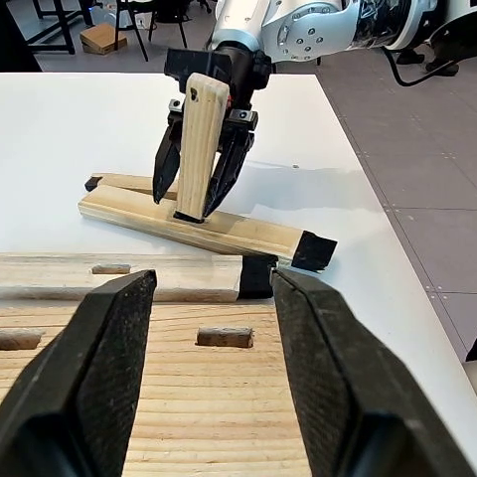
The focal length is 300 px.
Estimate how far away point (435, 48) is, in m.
0.281
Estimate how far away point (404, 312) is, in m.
0.229
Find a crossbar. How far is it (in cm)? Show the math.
Position in the image: (202, 128)
Endpoints: (183, 213), (210, 77)
Apparent size = sqrt((210 - 183)^2 + (213 - 77)^2) = 139 px
Physical size ≈ 9.9 cm
Depth = focal length * physical size / apparent size = 300 * 9.9 / 139 = 21.4 cm
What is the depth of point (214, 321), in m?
0.208
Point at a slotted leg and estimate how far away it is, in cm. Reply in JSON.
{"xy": [256, 234], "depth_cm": 26.4}
